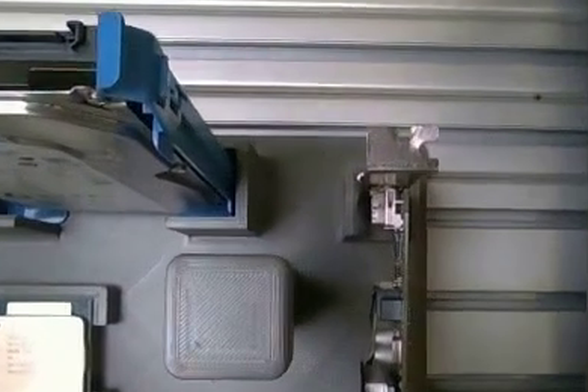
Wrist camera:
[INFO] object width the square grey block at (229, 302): 3 cm
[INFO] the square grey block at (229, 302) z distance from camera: 13 cm
